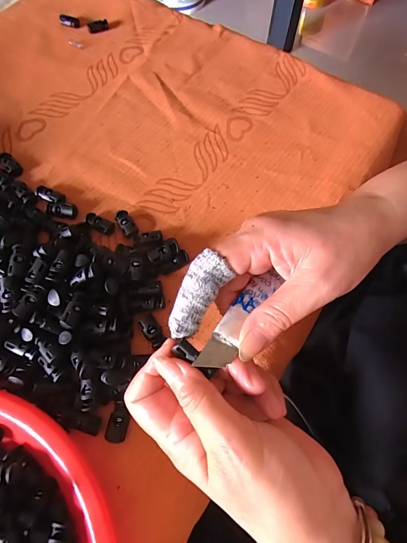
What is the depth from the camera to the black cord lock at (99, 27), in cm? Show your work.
Edge pixels: (88, 29), (108, 23)
Actual span across the view ~ 2.8 cm
Span in the image = sqrt((108 - 88)**2 + (29 - 23)**2) = 21 px
Focal length ~ 320 px
Distance = focal length * actual span / span in the image = 320 * 2.8 / 21 = 42.7 cm
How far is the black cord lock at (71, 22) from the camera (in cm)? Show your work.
Edge pixels: (59, 19), (80, 24)
Actual span across the view ~ 2.9 cm
Span in the image = sqrt((80 - 59)**2 + (24 - 19)**2) = 22 px
Distance = focal length * actual span / span in the image = 320 * 2.9 / 22 = 42.2 cm
